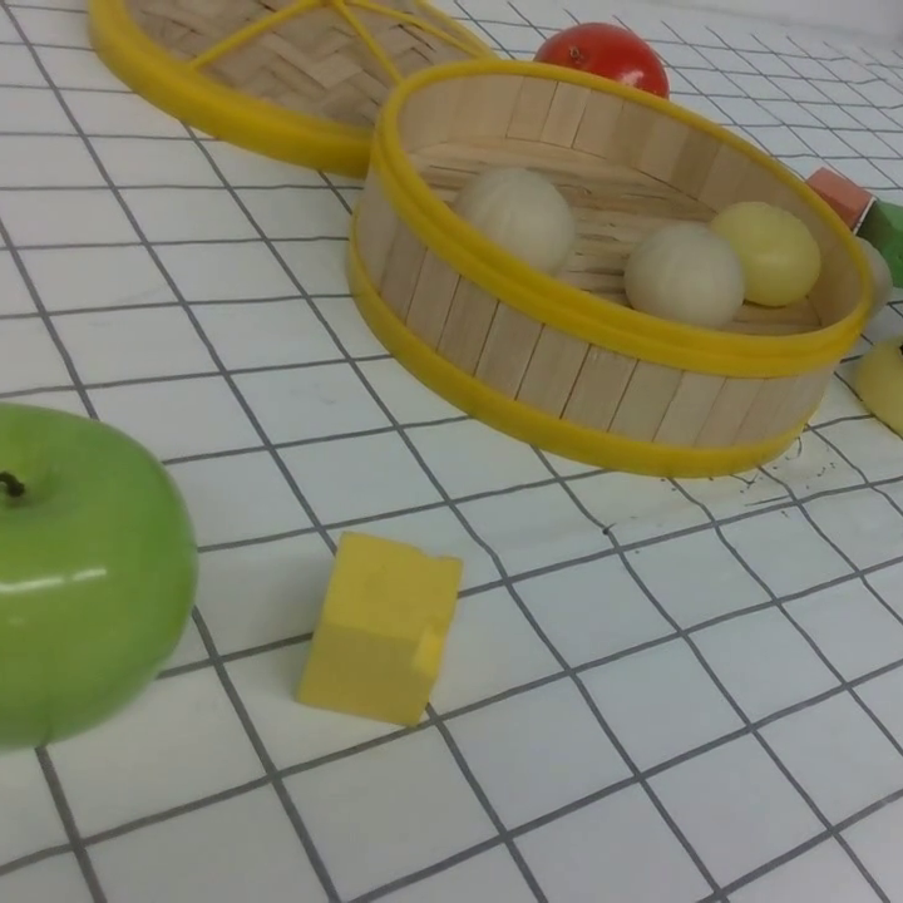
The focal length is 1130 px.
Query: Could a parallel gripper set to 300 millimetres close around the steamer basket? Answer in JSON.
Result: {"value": true}
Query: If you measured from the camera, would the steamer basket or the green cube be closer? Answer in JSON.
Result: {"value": "steamer basket"}
